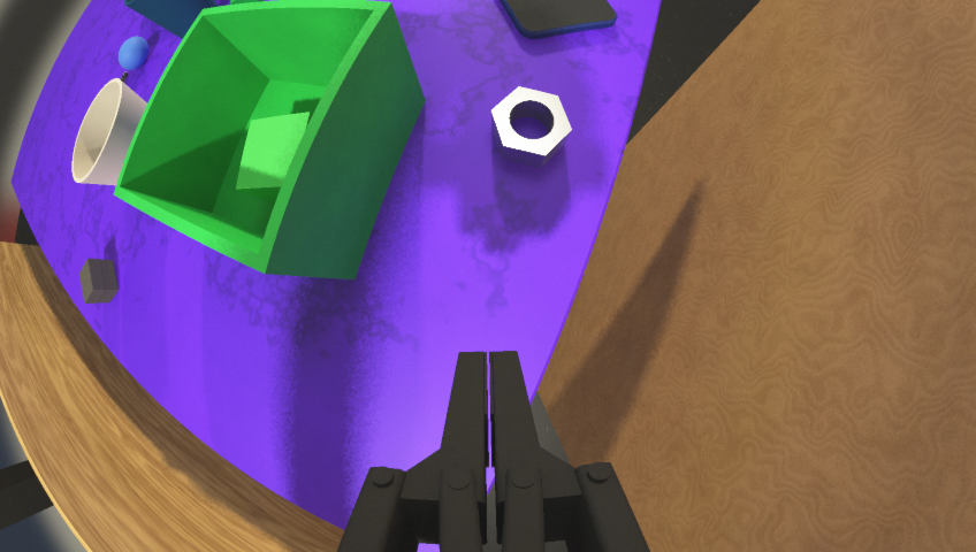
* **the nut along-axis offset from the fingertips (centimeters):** 11.8
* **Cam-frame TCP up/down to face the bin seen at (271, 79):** up
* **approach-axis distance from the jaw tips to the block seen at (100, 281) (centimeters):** 7.3
